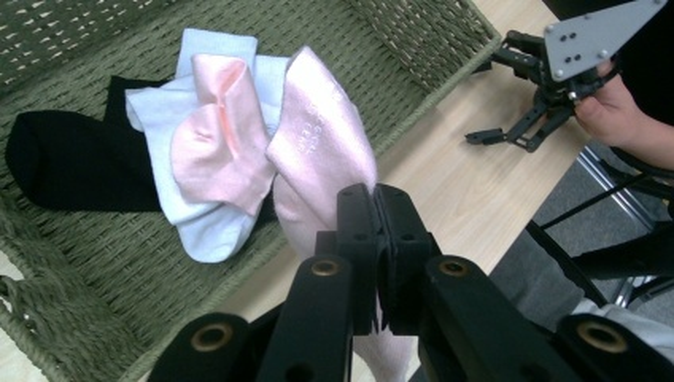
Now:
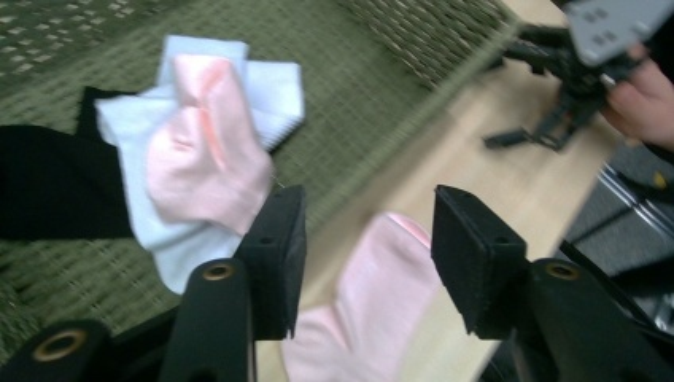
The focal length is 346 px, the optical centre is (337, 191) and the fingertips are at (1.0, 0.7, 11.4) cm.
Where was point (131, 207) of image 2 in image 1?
[158, 188]
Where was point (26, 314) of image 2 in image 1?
[74, 272]
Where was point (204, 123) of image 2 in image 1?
[222, 119]
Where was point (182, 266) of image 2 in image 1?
[200, 239]
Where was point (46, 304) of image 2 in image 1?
[87, 265]
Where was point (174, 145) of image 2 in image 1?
[196, 137]
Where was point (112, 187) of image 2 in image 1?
[139, 168]
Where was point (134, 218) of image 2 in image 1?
[161, 197]
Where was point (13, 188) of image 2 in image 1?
[54, 166]
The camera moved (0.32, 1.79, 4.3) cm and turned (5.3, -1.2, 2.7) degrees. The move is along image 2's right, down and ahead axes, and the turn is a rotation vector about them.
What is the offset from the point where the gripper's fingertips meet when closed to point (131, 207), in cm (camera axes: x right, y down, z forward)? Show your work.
Same point in image 1: (158, 188)
Lens distortion: small
Without the rotation = (158, 188) rotated by (-5.3, 1.2, -2.7) degrees = (167, 228)
Disparity in x = 167 − 131 = 36 px
Pixels from centre = 167 − 337 = -170 px
Depth = (focal length × move right − pixels from centre × move ahead) ÷ disparity = (346 × 0.32 − (-170) × 4.3) ÷ 36 = (110.72 − (-731)) ÷ 36 = 841.72 ÷ 36 = 23.4 cm
Right of the camera ≈ -14.1 cm
Down from the camera ≈ 1.1 cm
Offset = (right, down, depth) − fingertips = (-14.1, 1.1, 23.4) − (1.0, 0.7, 11.4) = (-15.1, 0.4, 12.0) cm
Would the fingertips close on that exact spot? no
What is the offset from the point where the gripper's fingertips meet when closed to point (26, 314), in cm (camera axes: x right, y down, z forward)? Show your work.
Same point in image 1: (74, 272)
Lens distortion: small
Without the rotation = (74, 272) rotated by (-5.3, 1.2, -2.7) degrees = (83, 317)
Disparity in x = 83 − 26 = 57 px
Pixels from centre = 83 − 337 = -254 px
Depth = (focal length × move right − pixels from centre × move ahead) ÷ disparity = (346 × 0.32 − (-254) × 4.3) ÷ 57 = (110.72 − (-1092.2)) ÷ 57 = 1202.92 ÷ 57 = 21.1 cm
Right of the camera ≈ -19.1 cm
Down from the camera ≈ 7.6 cm
Offset = (right, down, depth) − fingertips = (-19.1, 7.6, 21.1) − (1.0, 0.7, 11.4) = (-20.1, 6.9, 9.7) cm
Would the fingertips close on that exact spot? no
